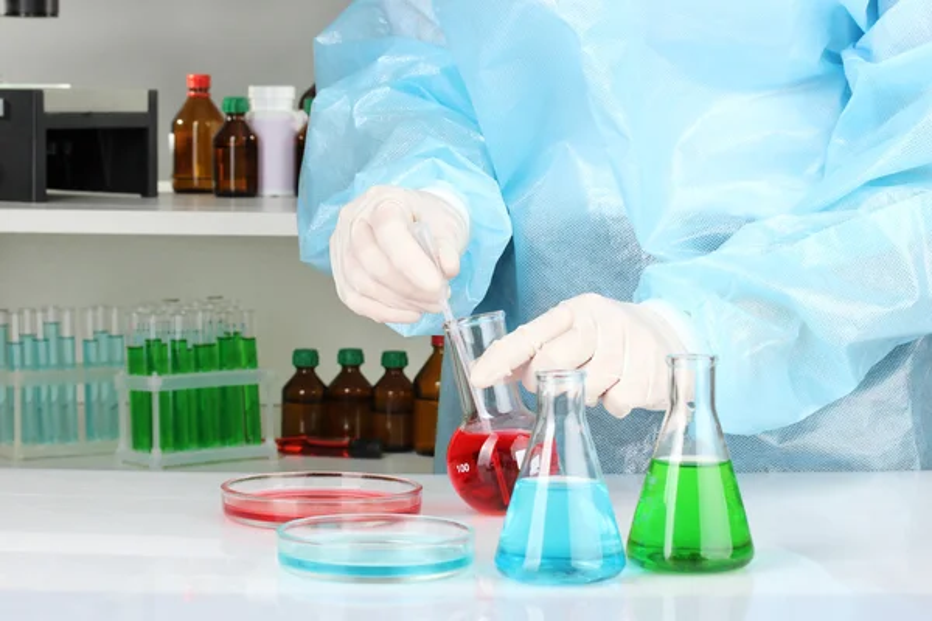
Tell me the distance from the viewpoint to the glass petri dish located at (316,496).
1.21 m.
How far is the erlenmeyer flask with green liquid located at (690,485) away from the erlenmeyer flask with blue liquid located at (561,497)?
0.06 m.
is the erlenmeyer flask with blue liquid located at (561,497) more distant from the lens than the point at (693,55)
Return a boolean.
False
Give the depth of the white latex glove located at (594,350) relative to the camera.
1.22 m.
Is the point at (845,239) or is the erlenmeyer flask with green liquid located at (690,485) the farther one from the camera?
The point at (845,239).
In this picture, how far from the camera is the petri dish with blue liquid located at (375,547)?
1.07 m.
distance from camera to the point at (732,345)?
1.29 m.
